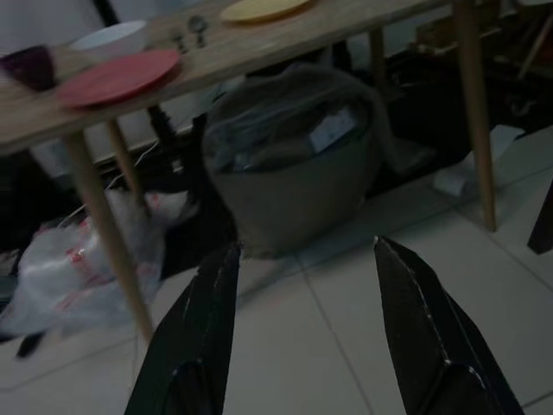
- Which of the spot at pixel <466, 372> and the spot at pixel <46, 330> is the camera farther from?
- the spot at pixel <46, 330>
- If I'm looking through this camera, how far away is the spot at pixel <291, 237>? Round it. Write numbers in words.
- ninety-nine centimetres
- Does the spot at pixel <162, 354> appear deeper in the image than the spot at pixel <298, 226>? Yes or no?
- no
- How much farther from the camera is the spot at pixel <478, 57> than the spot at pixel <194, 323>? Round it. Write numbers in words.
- sixty-seven centimetres
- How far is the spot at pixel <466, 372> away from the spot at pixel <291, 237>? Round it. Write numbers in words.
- ninety-three centimetres
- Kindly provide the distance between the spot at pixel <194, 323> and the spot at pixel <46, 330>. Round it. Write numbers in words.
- one hundred twenty-five centimetres
